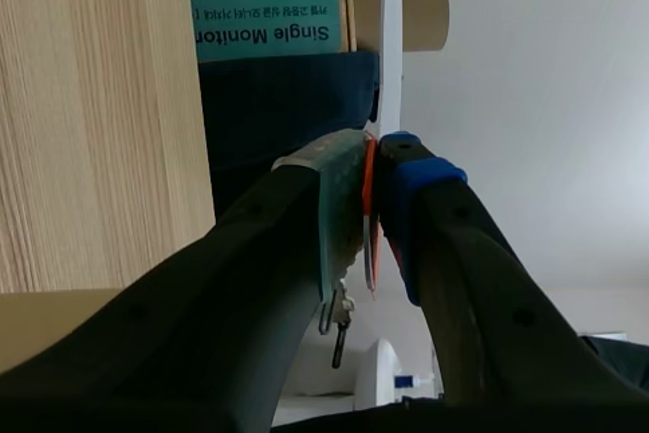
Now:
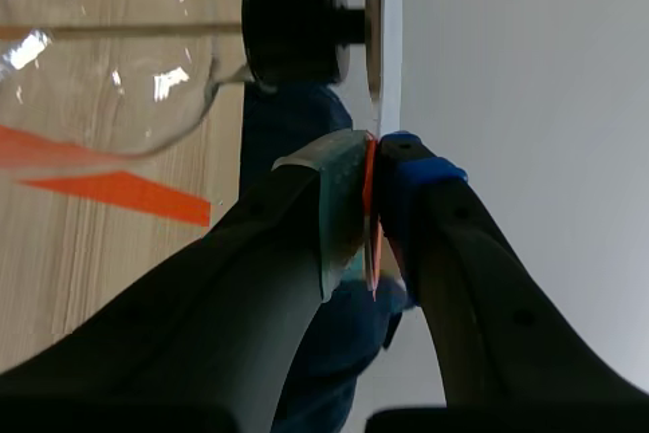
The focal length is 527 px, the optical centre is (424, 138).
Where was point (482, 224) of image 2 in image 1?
on the gripper
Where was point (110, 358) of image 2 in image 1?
on the gripper
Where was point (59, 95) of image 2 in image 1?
out of view
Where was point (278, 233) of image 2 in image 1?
on the gripper
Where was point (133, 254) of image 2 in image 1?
[44, 22]
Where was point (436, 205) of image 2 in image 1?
on the gripper
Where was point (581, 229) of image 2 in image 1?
[578, 1]
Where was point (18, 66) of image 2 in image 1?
out of view
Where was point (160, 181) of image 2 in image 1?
out of view
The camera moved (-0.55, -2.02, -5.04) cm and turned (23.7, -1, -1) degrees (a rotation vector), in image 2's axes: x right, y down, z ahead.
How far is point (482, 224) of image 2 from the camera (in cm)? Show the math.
Same point in image 1: it moves with the camera, so can't triangulate
Depth by eye ≈ 9.0 cm
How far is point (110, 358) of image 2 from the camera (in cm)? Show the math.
Same point in image 1: it moves with the camera, so can't triangulate
Depth by eye ≈ 5.5 cm
